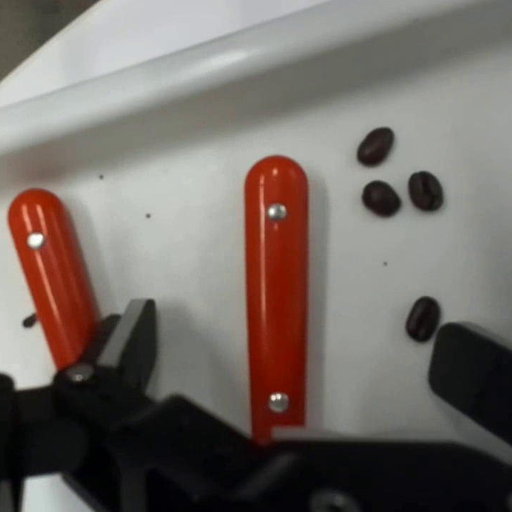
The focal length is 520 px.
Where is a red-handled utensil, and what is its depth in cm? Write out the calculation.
Position in the image: (276, 178)
Edges: (247, 299), (306, 299)
Size in pixels = 306 − 247 = 59 px
Actual size ≈ 1.6 cm
Distance = focal length × actual size / size in pixels = 520 × 1.6 / 59 = 14.1 cm
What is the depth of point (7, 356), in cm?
15.6
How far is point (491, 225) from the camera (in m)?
0.14
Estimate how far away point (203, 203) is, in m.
0.15
